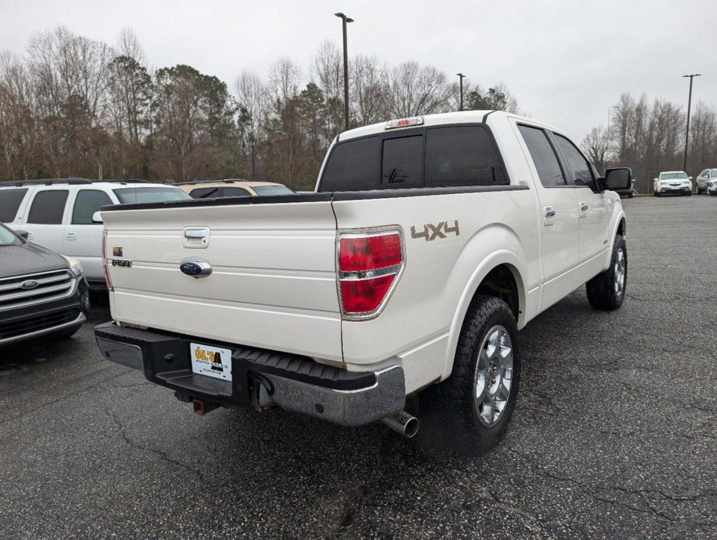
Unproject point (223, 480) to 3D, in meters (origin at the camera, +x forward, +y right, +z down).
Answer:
(2.67, -0.71, 1.10)

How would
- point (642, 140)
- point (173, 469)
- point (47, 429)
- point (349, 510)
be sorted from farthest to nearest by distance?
point (642, 140)
point (47, 429)
point (173, 469)
point (349, 510)

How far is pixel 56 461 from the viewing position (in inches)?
116

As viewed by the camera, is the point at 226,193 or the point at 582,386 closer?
the point at 582,386

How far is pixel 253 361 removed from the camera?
2.24m

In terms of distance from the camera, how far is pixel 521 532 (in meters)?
2.18

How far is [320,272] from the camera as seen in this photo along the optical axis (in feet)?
6.66

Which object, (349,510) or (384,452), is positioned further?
(384,452)

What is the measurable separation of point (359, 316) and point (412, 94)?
1724 inches

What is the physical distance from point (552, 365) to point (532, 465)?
5.17ft

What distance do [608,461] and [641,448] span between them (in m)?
0.26

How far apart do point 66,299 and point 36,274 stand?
1.17 feet

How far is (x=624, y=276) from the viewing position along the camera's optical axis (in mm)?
5820

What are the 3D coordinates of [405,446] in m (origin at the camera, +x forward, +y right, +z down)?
(2.93, 0.27, 1.01)

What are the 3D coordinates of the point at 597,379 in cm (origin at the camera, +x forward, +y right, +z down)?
(377, 176, 81)

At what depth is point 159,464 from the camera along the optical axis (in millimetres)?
2861

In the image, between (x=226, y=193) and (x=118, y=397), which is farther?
(x=226, y=193)

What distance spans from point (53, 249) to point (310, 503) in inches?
243

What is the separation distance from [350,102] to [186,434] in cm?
3825

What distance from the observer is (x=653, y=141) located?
183ft

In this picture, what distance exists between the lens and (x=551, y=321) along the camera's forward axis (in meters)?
5.36

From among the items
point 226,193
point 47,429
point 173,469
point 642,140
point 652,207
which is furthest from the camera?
point 642,140

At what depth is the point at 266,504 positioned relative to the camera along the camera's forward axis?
245 centimetres
